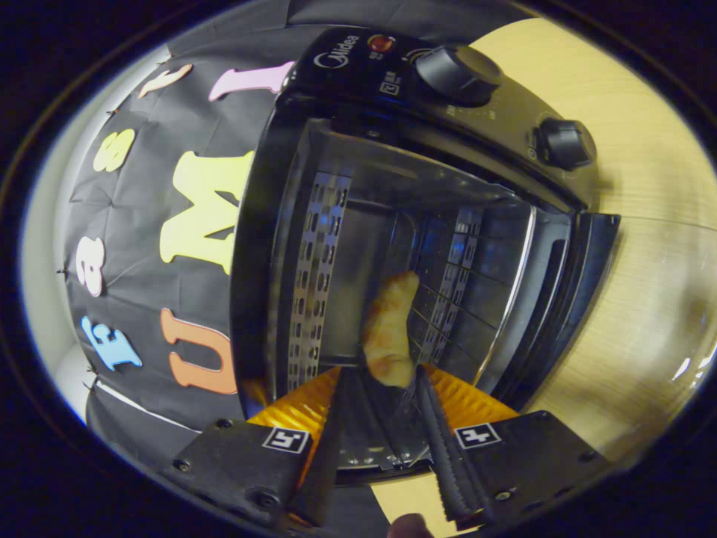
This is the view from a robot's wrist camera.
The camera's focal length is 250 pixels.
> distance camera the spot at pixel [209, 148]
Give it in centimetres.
about 47.1 centimetres
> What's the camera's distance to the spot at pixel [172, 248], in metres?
about 0.507 metres
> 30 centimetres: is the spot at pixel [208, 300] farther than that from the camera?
yes
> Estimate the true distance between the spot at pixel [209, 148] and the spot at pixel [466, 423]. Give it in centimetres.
about 75.0 centimetres
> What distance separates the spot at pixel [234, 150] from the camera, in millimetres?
about 481 millimetres
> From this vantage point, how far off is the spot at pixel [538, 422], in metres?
about 0.054 metres
